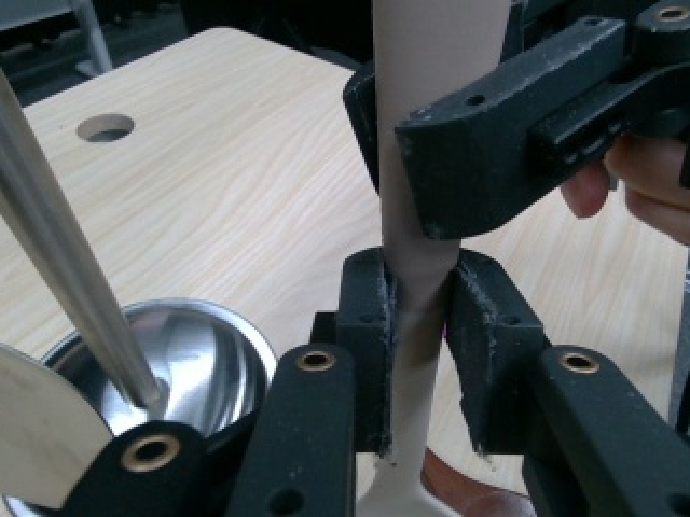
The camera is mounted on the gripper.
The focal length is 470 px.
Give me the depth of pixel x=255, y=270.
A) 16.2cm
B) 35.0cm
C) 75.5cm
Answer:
B
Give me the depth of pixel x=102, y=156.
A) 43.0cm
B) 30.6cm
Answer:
A
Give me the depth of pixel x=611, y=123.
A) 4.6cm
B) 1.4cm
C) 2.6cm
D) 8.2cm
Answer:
D
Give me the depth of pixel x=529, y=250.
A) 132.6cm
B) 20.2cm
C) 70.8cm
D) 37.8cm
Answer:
D
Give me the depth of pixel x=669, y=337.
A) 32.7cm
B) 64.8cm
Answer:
A
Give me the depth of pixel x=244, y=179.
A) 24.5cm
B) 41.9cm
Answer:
B
